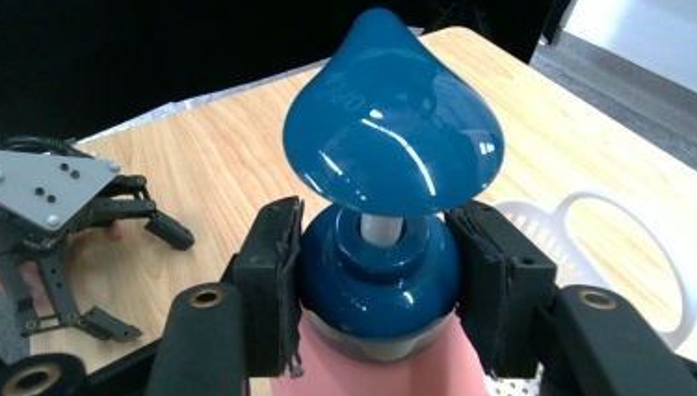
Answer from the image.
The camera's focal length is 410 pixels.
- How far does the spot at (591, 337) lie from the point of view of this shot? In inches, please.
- 2.2 in
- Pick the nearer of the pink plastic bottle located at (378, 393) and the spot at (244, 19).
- the pink plastic bottle located at (378, 393)
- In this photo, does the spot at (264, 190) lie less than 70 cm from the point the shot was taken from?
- yes
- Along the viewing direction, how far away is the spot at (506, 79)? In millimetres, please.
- 518 mm
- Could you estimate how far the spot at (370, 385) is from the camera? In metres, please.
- 0.085 m
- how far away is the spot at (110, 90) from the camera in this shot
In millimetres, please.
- 1151 mm
